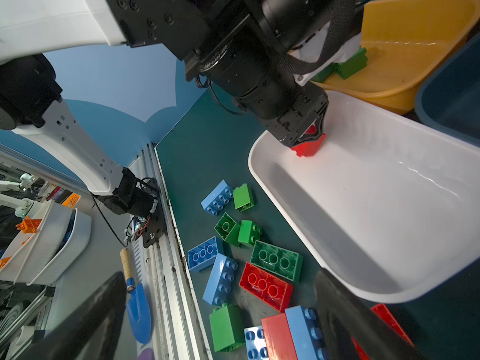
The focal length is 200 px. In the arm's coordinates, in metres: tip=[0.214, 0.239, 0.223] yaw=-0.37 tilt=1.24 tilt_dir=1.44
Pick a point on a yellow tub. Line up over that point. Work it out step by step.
Yellow tub: at (413, 31)
Spot straight below the gripper: (321, 317)
Gap right in the image ~ 0.245 m
Gap up in the image ~ 0.317 m
Image right, in the arm's axes = (cos(yaw), sin(yaw)) = (cos(-0.37), sin(-0.37)) = (0.932, -0.362)
Image up, in the arm's axes = (-sin(yaw), cos(yaw)) = (0.362, 0.932)
Move = gap right * image right + gap up * image up = 0.245 * (0.932, -0.362) + 0.317 * (0.362, 0.932) = (0.343, 0.207) m
Target = tip + move = (0.214, 0.239) + (0.343, 0.207) = (0.557, 0.446) m
Length of the move = sqrt(0.343**2 + 0.207**2) = 0.401 m
Lined up before the move (within 0.02 m)? 0.401 >= 0.02, so no
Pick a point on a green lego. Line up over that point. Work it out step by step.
Green lego: at (227, 326)
Spot straight below the gripper: (321, 317)
Gap right in the image ~ -0.111 m
Gap up in the image ~ -0.005 m
Image right, in the arm's axes = (cos(yaw), sin(yaw)) = (cos(-0.37), sin(-0.37)) = (0.932, -0.362)
Image up, in the arm's axes = (-sin(yaw), cos(yaw)) = (0.362, 0.932)
Move = gap right * image right + gap up * image up = -0.111 * (0.932, -0.362) + (-0.005) * (0.362, 0.932) = (-0.105, 0.036) m
Target = tip + move = (0.214, 0.239) + (-0.105, 0.036) = (0.109, 0.275) m
Length of the move = sqrt((-0.105)**2 + 0.036**2) = 0.111 m
Lined up before the move (within 0.02 m)? 0.111 >= 0.02, so no
